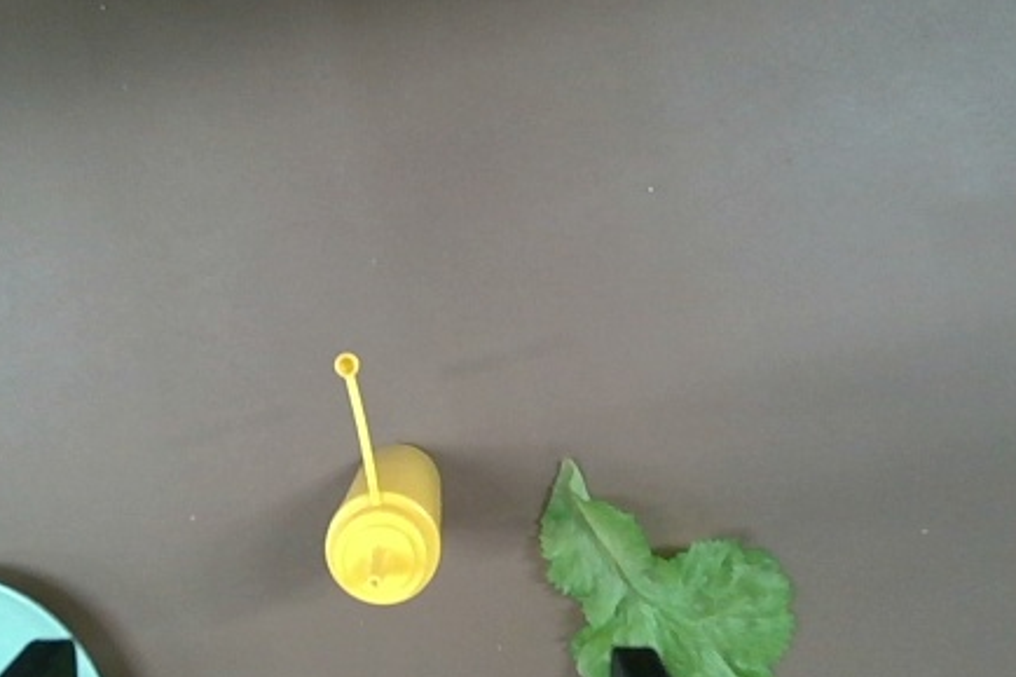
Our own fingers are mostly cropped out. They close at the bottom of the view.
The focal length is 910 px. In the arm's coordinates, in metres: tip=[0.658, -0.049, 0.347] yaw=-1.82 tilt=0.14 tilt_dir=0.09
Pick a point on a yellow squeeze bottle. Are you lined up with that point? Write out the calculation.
Yellow squeeze bottle: pixel (382, 535)
Going straight down, the gripper lands at: (410, 468)
Offset right in the image ≈ -0.008 m
Offset up in the image ≈ -0.017 m
Image right, in the arm's axes = (cos(yaw), sin(yaw)) = (cos(-1.82), sin(-1.82)) = (-0.247, -0.969)
Image up, in the arm's axes = (-sin(yaw), cos(yaw)) = (0.969, -0.247)
Move = offset right × image right + offset up × image up = -0.008 × (-0.247, -0.969) + (-0.017) × (0.969, -0.247) = (-0.014, 0.012) m
Goal = tip + move = (0.658, -0.049) + (-0.014, 0.012) = (0.644, -0.037) m
Length of the move = √((-0.014)² + 0.012²) = 0.018 m
Lined up (within 0.02 m)? 0.018 < 0.02, so yes
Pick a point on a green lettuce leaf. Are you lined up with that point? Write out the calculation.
Green lettuce leaf: pixel (673, 614)
Going straight down, the gripper lands at: (410, 468)
Offset right in the image ≈ 0.140 m
Offset up in the image ≈ -0.091 m
Image right, in the arm's axes = (cos(yaw), sin(yaw)) = (cos(-1.82), sin(-1.82)) = (-0.247, -0.969)
Image up, in the arm's axes = (-sin(yaw), cos(yaw)) = (0.969, -0.247)
Move = offset right × image right + offset up × image up = 0.140 × (-0.247, -0.969) + (-0.091) × (0.969, -0.247) = (-0.123, -0.113) m
Goal = tip + move = (0.658, -0.049) + (-0.123, -0.113) = (0.535, -0.162) m
Length of the move = √((-0.123)² + (-0.113)²) = 0.167 m
Lined up (within 0.02 m)? 0.167 ≥ 0.02, so no
